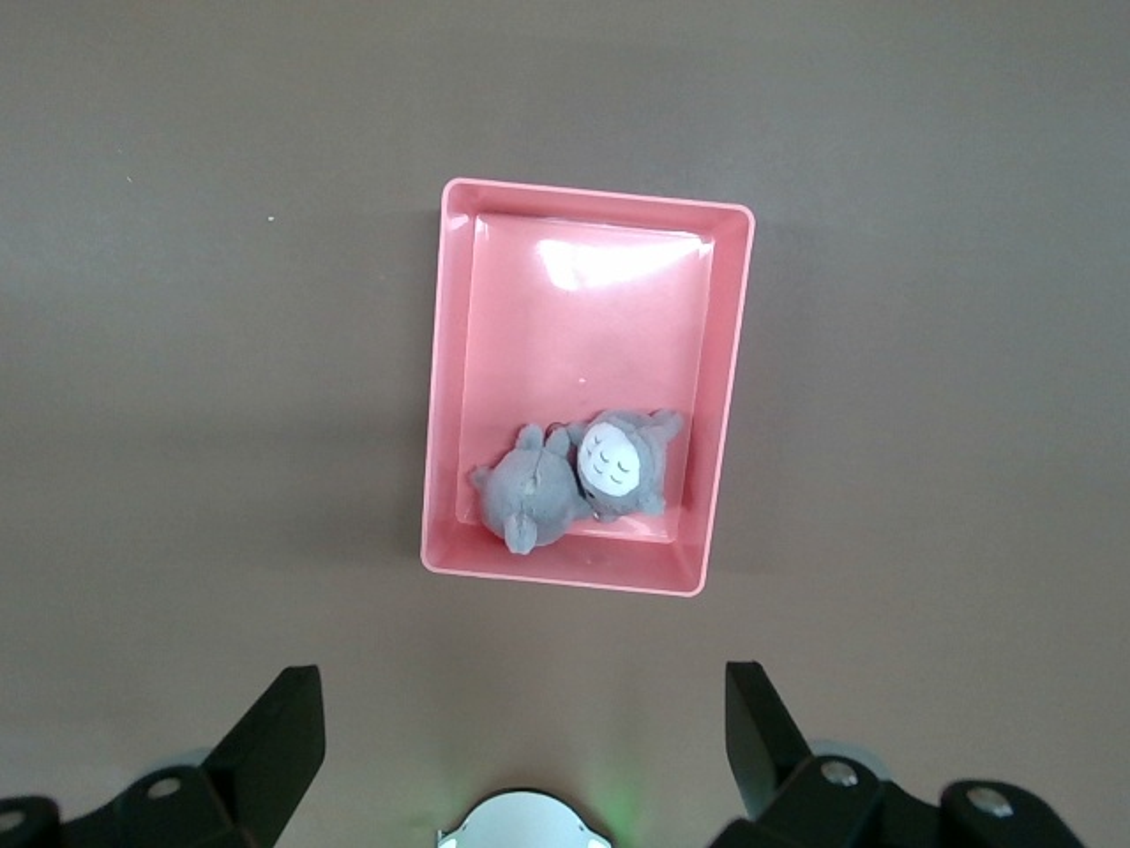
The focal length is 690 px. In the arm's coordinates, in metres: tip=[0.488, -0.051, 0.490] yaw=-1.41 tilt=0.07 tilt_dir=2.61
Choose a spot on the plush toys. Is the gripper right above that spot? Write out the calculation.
Plush toys: pixel (581, 477)
Spot straight below the gripper: (576, 401)
Error right in the picture: about 0.006 m
Error up in the picture: about -0.062 m
Picture right, in the arm's axes = (cos(yaw), sin(yaw)) = (cos(-1.41), sin(-1.41)) = (0.160, -0.987)
Picture up, in the arm's axes = (-sin(yaw), cos(yaw)) = (0.987, 0.160)
Move = error right * picture right + error up * picture up = 0.006 * (0.160, -0.987) + (-0.062) * (0.987, 0.160) = (-0.060, -0.016) m
Target = tip + move = (0.488, -0.051) + (-0.060, -0.016) = (0.428, -0.067) m
Length of the move = sqrt((-0.060)^2 + (-0.016)^2) = 0.062 m
Lined up (within 0.02 m)? 0.062 >= 0.02, so no
